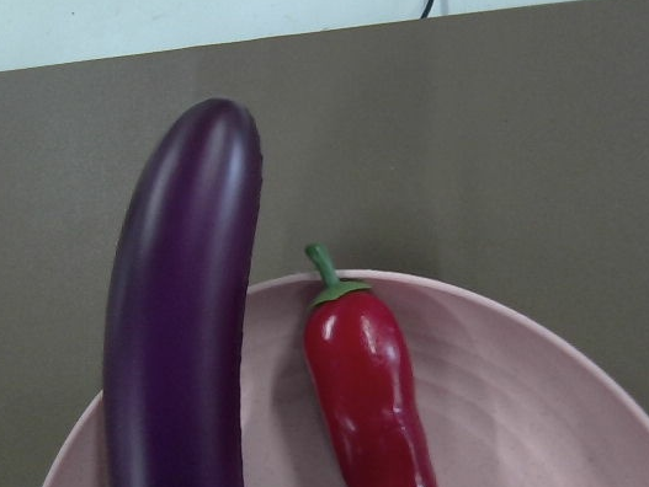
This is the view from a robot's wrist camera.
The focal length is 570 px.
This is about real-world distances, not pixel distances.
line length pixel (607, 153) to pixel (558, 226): 3.4 cm
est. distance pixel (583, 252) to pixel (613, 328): 2.9 cm
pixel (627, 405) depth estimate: 16.7 cm
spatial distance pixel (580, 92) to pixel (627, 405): 12.3 cm
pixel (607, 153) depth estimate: 21.8 cm
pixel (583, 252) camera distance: 21.0 cm
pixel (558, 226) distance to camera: 21.5 cm
